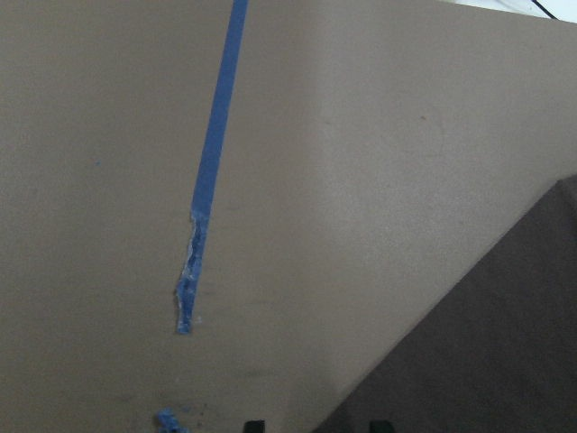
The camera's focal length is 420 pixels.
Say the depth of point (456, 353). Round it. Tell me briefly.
Relative to the camera, point (456, 353) sits at a depth of 19 centimetres.
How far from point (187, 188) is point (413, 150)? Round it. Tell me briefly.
distance from point (413, 150) to point (187, 188) is roughly 13 centimetres
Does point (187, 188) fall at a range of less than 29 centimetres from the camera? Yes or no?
Yes
